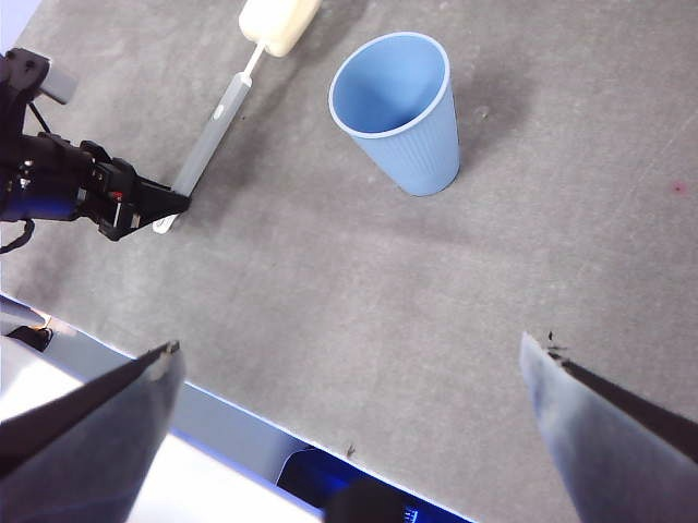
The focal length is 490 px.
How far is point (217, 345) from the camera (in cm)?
43.4
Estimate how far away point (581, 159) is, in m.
0.368
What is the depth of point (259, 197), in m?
0.476
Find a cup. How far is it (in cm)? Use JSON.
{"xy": [398, 109], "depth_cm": 39.9}
